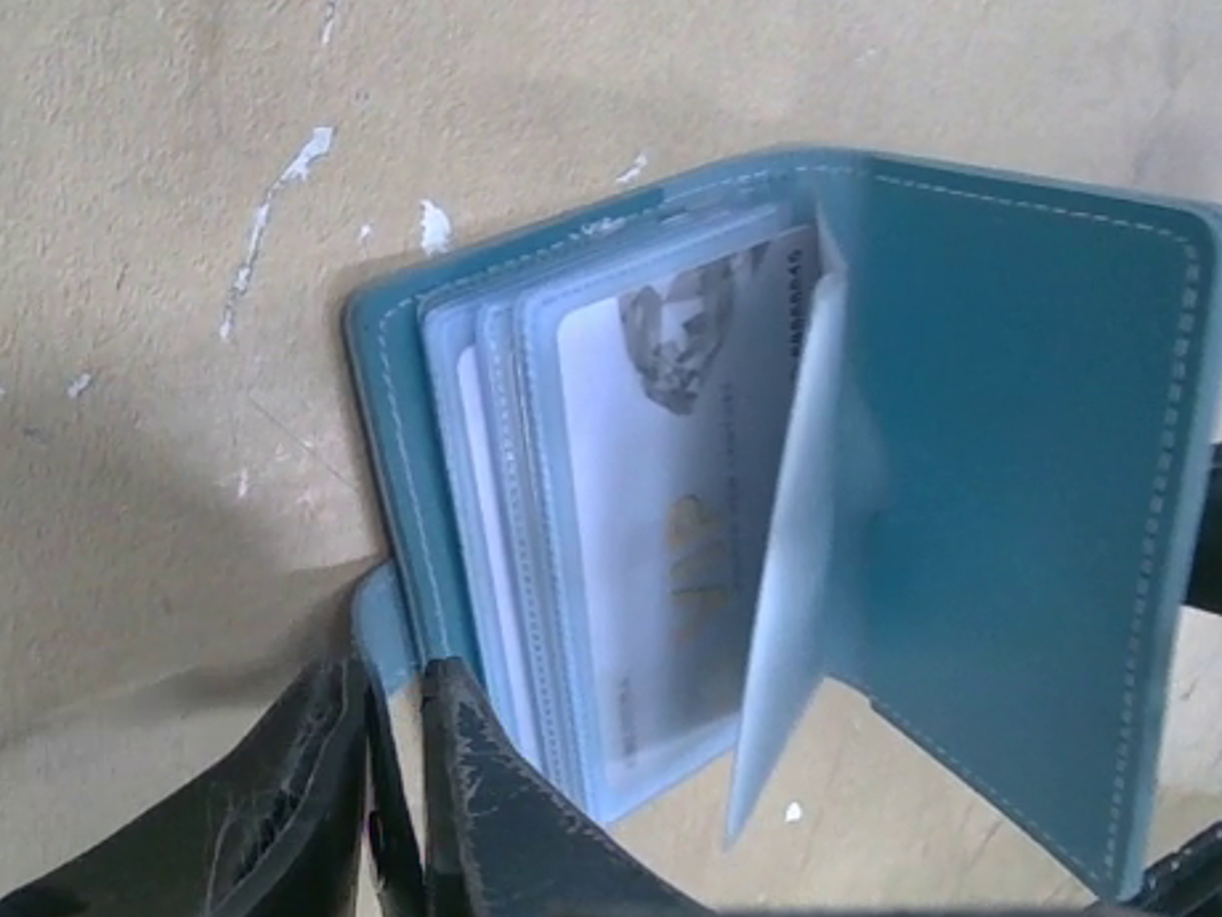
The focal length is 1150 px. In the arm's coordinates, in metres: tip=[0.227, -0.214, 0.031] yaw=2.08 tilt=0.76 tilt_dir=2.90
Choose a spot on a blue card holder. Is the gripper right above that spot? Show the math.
Blue card holder: at (1042, 293)
Spot straight below the gripper: (309, 621)
Offset right in the picture ≈ 0.077 m
Offset up in the picture ≈ 0.049 m
Picture right, in the arm's axes = (cos(yaw), sin(yaw)) = (cos(2.08), sin(2.08)) = (-0.487, 0.873)
Picture up, in the arm's axes = (-sin(yaw), cos(yaw)) = (-0.873, -0.487)
Move = offset right × picture right + offset up × picture up = 0.077 × (-0.487, 0.873) + 0.049 × (-0.873, -0.487) = (-0.080, 0.043) m
Goal = tip + move = (0.227, -0.214) + (-0.080, 0.043) = (0.147, -0.171) m
Length of the move = √((-0.080)² + 0.043²) = 0.091 m
Lined up (within 0.02 m)? 0.091 ≥ 0.02, so no
